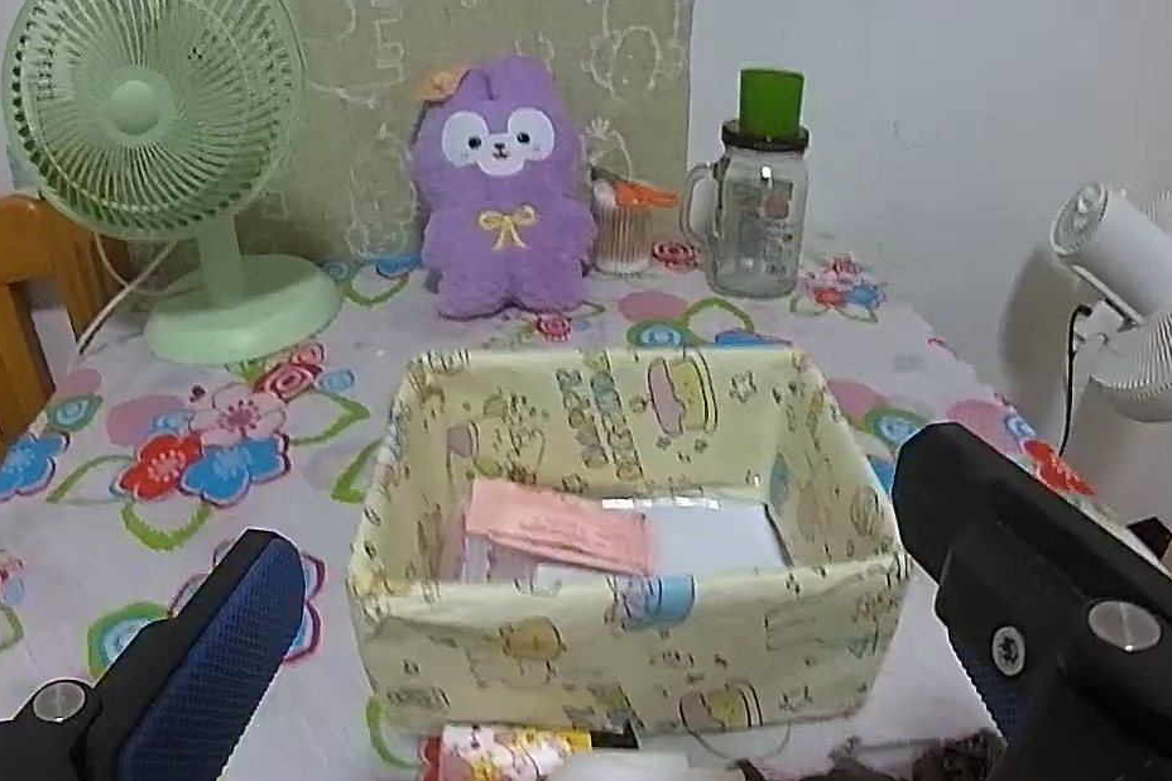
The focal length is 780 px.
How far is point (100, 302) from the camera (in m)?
0.615
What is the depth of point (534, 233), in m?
0.586
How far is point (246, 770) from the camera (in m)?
0.248
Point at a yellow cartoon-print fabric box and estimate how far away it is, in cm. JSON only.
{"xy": [763, 645], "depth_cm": 24.9}
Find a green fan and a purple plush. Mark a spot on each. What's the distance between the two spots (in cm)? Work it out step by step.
Green fan: at (153, 68), depth ≈ 38.7 cm
Purple plush: at (496, 148), depth ≈ 59.1 cm
Gap in the image plane ≈ 18.3 cm
Depth gap = 59.1 − 38.7 = 20.4 cm
Total distance = √(gap in the image plane² + depth gap²) = √(18.3² + 20.4²) = 27.4 cm
